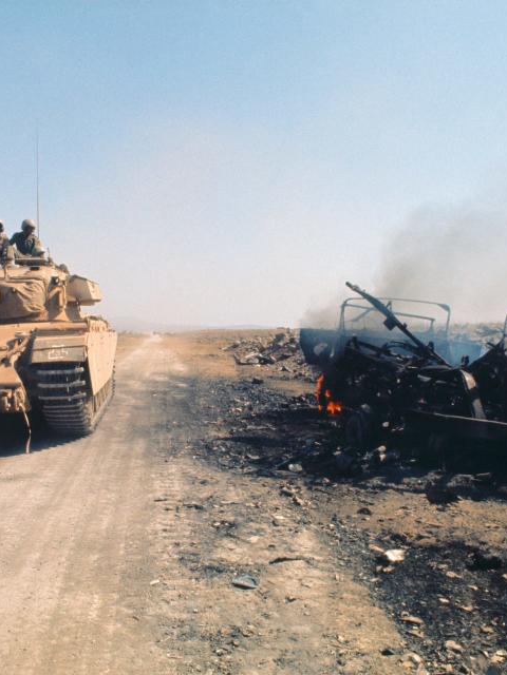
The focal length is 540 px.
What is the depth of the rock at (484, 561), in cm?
408.6
